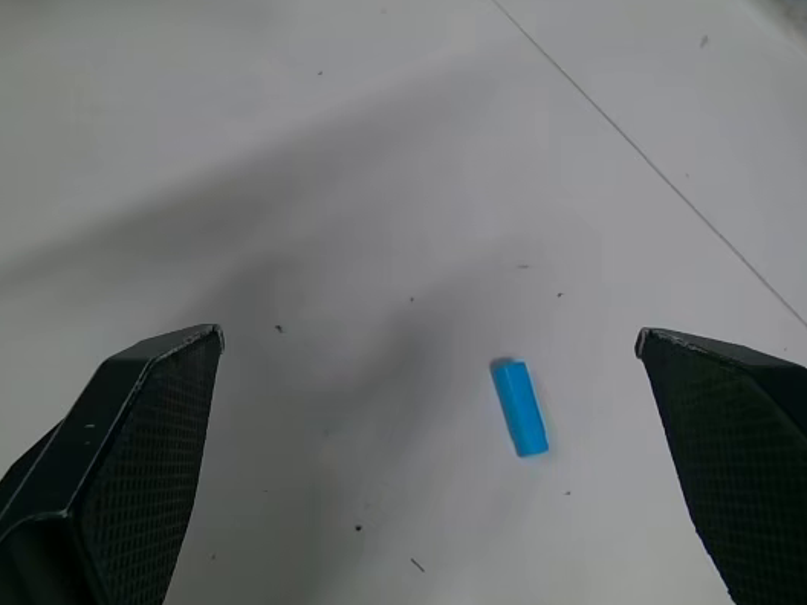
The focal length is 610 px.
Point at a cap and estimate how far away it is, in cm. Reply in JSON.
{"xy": [520, 407], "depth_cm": 19.9}
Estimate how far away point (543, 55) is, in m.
0.316
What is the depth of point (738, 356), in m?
0.080
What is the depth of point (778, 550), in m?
0.068
